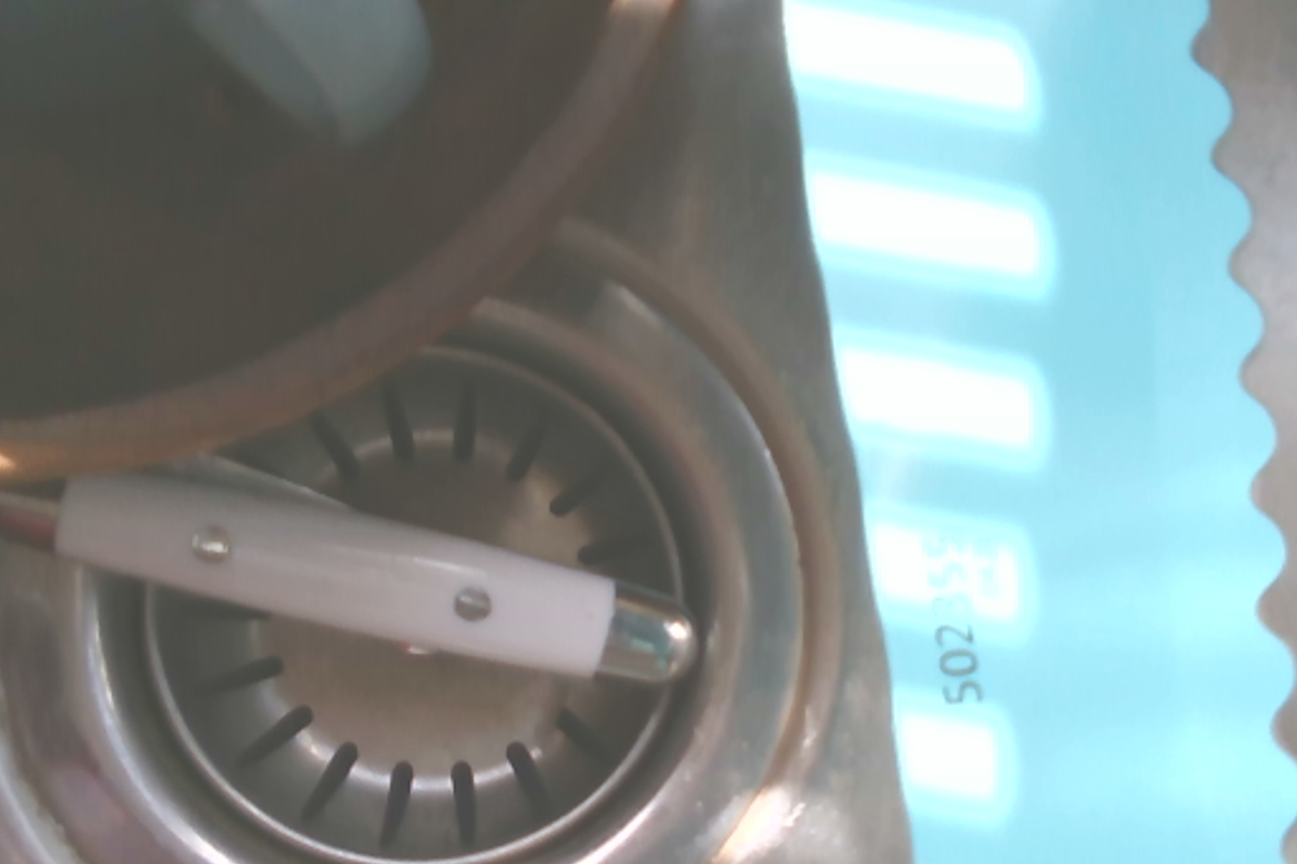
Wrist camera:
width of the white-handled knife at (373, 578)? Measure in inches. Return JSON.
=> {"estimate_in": 0.7}
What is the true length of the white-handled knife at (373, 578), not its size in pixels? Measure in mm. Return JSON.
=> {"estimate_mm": 85}
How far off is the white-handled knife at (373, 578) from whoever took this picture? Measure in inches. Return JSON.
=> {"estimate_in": 8.0}
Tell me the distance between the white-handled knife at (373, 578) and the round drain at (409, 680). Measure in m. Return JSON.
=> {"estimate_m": 0.023}
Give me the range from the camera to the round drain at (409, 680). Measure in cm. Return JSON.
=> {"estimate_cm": 22.1}
